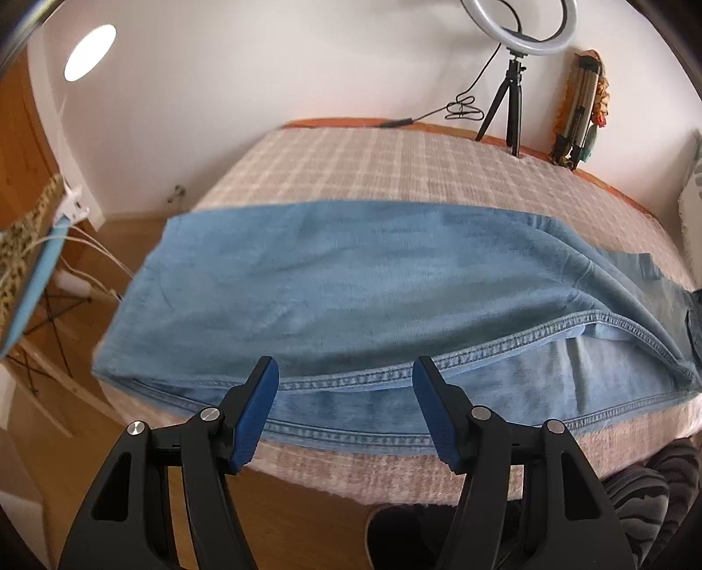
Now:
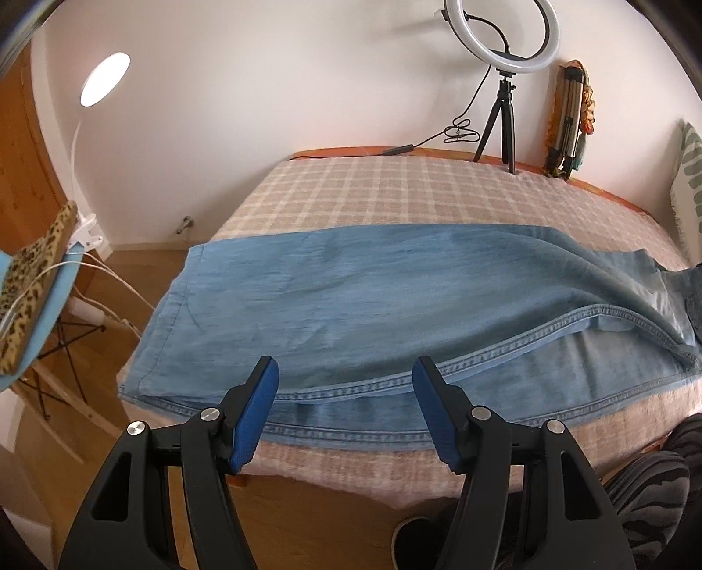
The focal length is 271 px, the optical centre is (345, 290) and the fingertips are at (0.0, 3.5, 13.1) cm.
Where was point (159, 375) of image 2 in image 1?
[128, 354]
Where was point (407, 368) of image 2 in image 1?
[377, 365]
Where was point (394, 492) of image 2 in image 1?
[351, 495]
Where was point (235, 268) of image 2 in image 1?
[211, 242]
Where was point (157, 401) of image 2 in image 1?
[126, 381]
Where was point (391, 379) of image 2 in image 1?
[356, 375]
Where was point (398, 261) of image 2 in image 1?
[380, 241]
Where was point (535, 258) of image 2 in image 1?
[533, 249]
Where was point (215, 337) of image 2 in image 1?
[183, 316]
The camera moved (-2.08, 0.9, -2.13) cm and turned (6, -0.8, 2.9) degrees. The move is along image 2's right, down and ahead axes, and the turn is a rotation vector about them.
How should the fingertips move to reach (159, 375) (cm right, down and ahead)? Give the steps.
Same point in image 1: (128, 354)
Lens distortion: too large to triangulate
Estimated depth ≈ 21.3 cm
Right of the camera ≈ -18.5 cm
Down from the camera ≈ 8.4 cm
From the fingertips = (right, down, depth) - fingertips = (-18.5, 8.4, 21.3) - (0.0, 3.5, 13.1) = (-18.5, 4.9, 8.2) cm
Would the fingertips close on that exact spot? no
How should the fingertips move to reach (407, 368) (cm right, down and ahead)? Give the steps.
Same point in image 1: (377, 365)
Lens distortion: too large to triangulate
Estimated depth ≈ 20.2 cm
Right of the camera ≈ 4.9 cm
Down from the camera ≈ 6.1 cm
From the fingertips = (right, down, depth) - fingertips = (4.9, 6.1, 20.2) - (0.0, 3.5, 13.1) = (4.9, 2.6, 7.1) cm
Would the fingertips close on that exact spot? no
